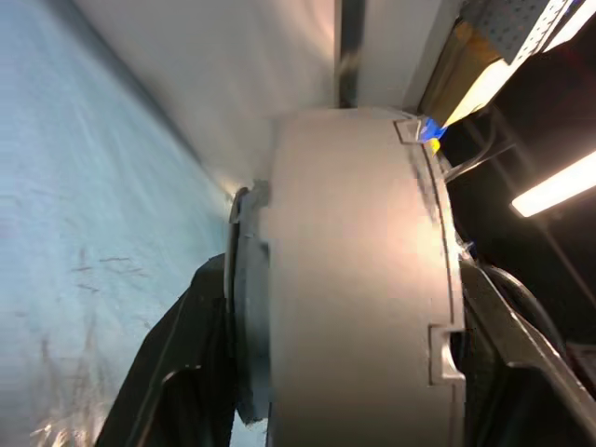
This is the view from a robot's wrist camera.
How far would I have to move to get from the lid at (244,316) to pixel (297,96) in a straight line?
A: 786 mm
B: 1464 mm
Answer: A
For pixel (109,355) and the housing at (355,279), which is farther from the camera?
A: the housing at (355,279)
B: pixel (109,355)
Answer: B
how far away is the lid at (244,316) from the camera in this shot
A: 68 mm
B: 114 mm
C: 189 mm
Answer: A
